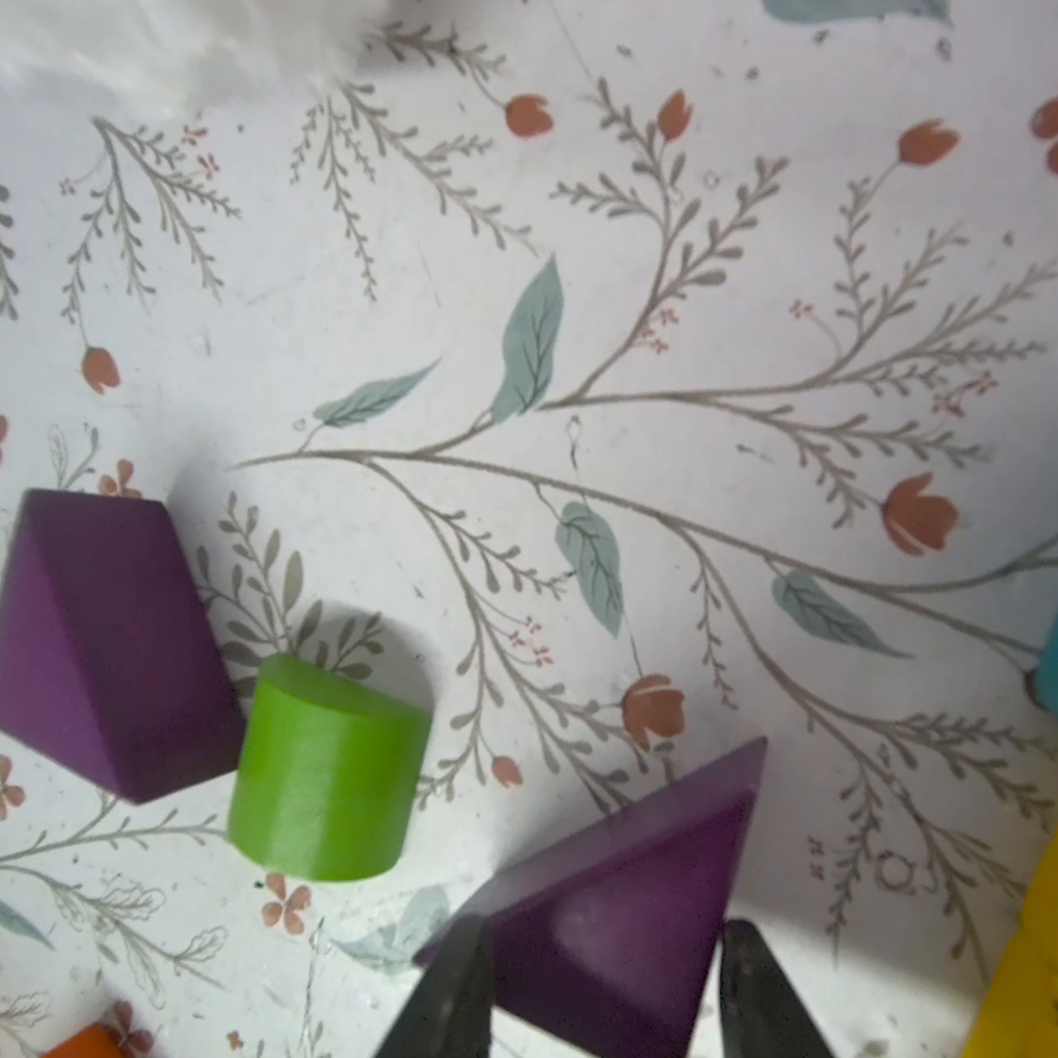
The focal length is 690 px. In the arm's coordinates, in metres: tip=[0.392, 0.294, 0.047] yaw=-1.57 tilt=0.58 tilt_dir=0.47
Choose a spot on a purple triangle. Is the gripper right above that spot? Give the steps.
Purple triangle: at (622, 925)
Spot straight below the gripper: (614, 956)
Offset right in the picture ≈ 0.001 m
Offset up in the picture ≈ 0.004 m
Picture right, in the arm's axes = (cos(yaw), sin(yaw)) = (cos(-1.57), sin(-1.57)) = (0.001, -1.000)
Picture up, in the arm's axes = (-sin(yaw), cos(yaw)) = (1.000, 0.001)
Move = offset right × picture right + offset up × picture up = 0.001 × (0.001, -1.000) + 0.004 × (1.000, 0.001) = (0.004, -0.001) m
New position = tip + move = (0.392, 0.294) + (0.004, -0.001) = (0.396, 0.293) m
Distance to move = √(0.004² + (-0.001)²) = 0.004 m
Lined up (within 0.02 m)? 0.004 < 0.02, so yes
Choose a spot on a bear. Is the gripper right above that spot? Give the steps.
Bear: at (145, 22)
Spot straight below the gripper: (614, 956)
Offset right in the picture ≈ -0.055 m
Offset up in the picture ≈ 0.117 m
Picture right, in the arm's axes = (cos(yaw), sin(yaw)) = (cos(-1.57), sin(-1.57)) = (0.001, -1.000)
Picture up, in the arm's axes = (-sin(yaw), cos(yaw)) = (1.000, 0.001)
Move = offset right × picture right + offset up × picture up = -0.055 × (0.001, -1.000) + 0.117 × (1.000, 0.001) = (0.117, 0.055) m
New position = tip + move = (0.392, 0.294) + (0.117, 0.055) = (0.509, 0.349) m
Distance to move = √(0.117² + 0.055²) = 0.129 m
Lined up (within 0.02 m)? 0.129 ≥ 0.02, so no
